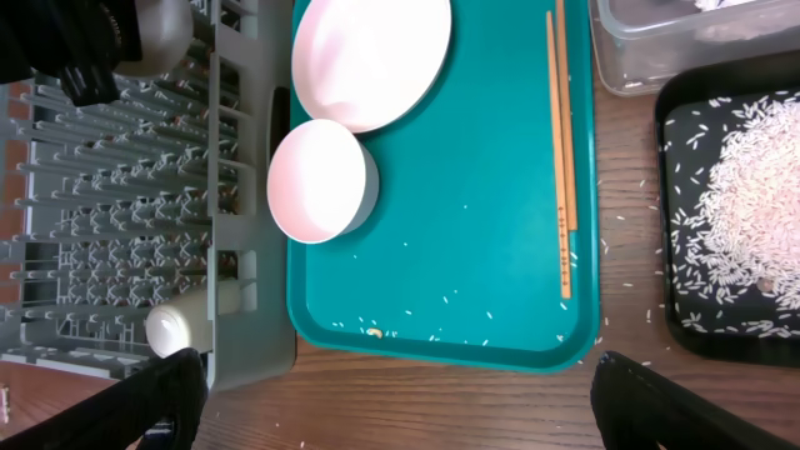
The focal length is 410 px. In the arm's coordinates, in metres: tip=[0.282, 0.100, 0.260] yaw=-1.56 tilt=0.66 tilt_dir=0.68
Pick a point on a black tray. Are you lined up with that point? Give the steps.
Black tray: pixel (681, 188)
Where the gripper would land, going straight down: (538, 286)
Gap right in the picture ≈ 0.101 m
Gap up in the picture ≈ 0.076 m
Picture right, in the arm's axes = (cos(yaw), sin(yaw)) = (cos(-1.56), sin(-1.56)) = (0.011, -1.000)
Picture up, in the arm's axes = (-sin(yaw), cos(yaw)) = (1.000, 0.011)
Move = gap right * picture right + gap up * picture up = 0.101 * (0.011, -1.000) + 0.076 * (1.000, 0.011) = (0.077, -0.100) m
Goal = tip + move = (0.282, 0.100) + (0.077, -0.100) = (0.359, 0.000) m
Distance to move = sqrt(0.077^2 + (-0.100)^2) = 0.126 m
Lined up (within 0.02 m)? 0.126 >= 0.02, so no
